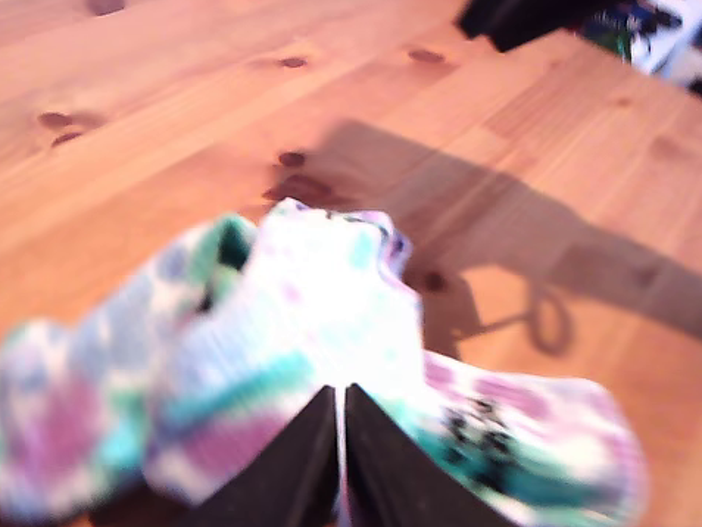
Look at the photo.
[INFO] true distance the surface at (44, 405) to the surface at (637, 511) (cm): 22.7
[INFO] the surface at (601, 44) to the surface at (18, 278) straight line (cm): 99.2
[INFO] more distant of the surface at (464, 230) / the surface at (601, 44): surface at (601, 44)
[INFO] closer: the surface at (18, 278) or the surface at (255, 471): surface at (255, 471)
[INFO] foreground pick, the surface at (686, 159) vs the surface at (637, 511): surface at (637, 511)
[INFO] depth to the surface at (44, 405) (cm): 20.9
[INFO] distance from the surface at (464, 230) to the surface at (255, 471) (cm): 29.0
